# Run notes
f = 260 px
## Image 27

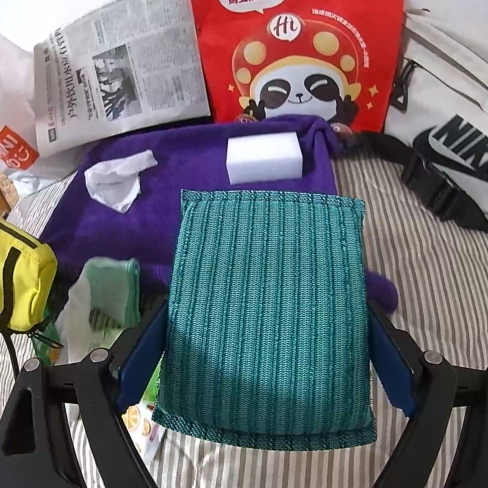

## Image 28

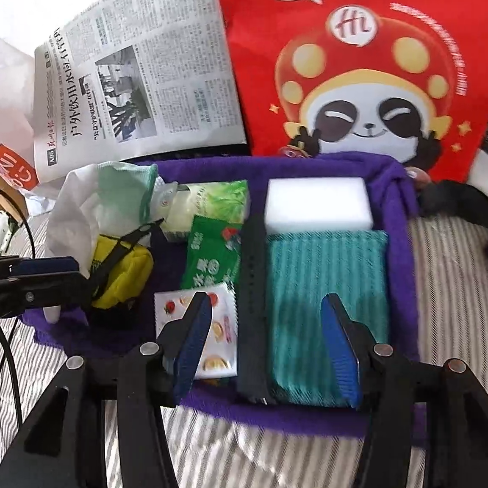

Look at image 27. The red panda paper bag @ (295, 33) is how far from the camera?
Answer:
around 218 mm
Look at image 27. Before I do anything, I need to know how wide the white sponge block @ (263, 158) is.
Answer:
around 81 mm
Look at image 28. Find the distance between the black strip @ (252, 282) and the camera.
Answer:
around 174 mm
